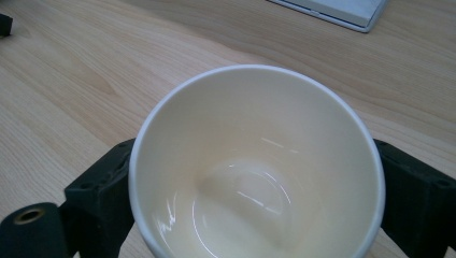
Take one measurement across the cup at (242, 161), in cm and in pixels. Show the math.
Real span ≈ 7.8 cm
Endpoints: (130, 161), (380, 161)
Span in the image = 380 − 130 = 250 px
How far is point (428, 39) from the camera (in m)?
0.23
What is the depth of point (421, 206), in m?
0.06
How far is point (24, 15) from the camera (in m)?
0.28
